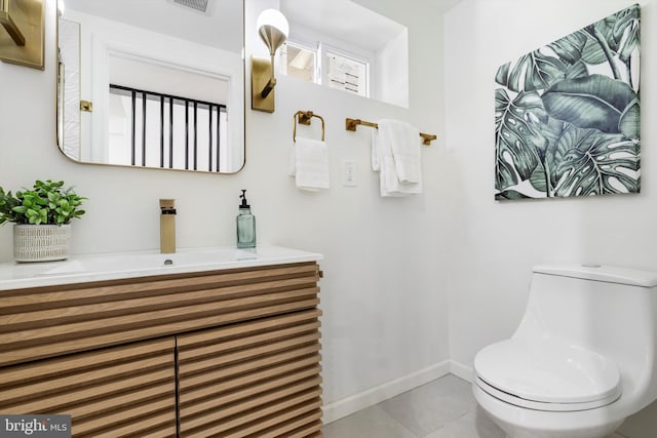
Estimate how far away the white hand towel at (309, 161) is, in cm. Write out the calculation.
Edges: (309, 138), (312, 190)
Real span ≈ 23.5 cm
Span in the image = sqrt((312 - 309)^2 + (190 - 138)^2) = 52 px
Focal length ≈ 310 px
Distance = focal length * real span / span in the image = 310 * 23.5 / 52 = 140.1 cm
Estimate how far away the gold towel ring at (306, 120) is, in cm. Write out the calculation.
Edges: (292, 126), (325, 126)
Real span ≈ 15.3 cm
Span in the image = 325 - 292 = 33 px
Distance = focal length * real span / span in the image = 310 * 15.3 / 33 = 143.7 cm
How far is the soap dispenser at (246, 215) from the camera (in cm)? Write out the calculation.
Edges: (245, 189), (246, 248)
Real span ≈ 24.3 cm
Span in the image = sqrt((246 - 245)^2 + (248 - 189)^2) = 59 px
Distance = focal length * real span / span in the image = 310 * 24.3 / 59 = 127.7 cm
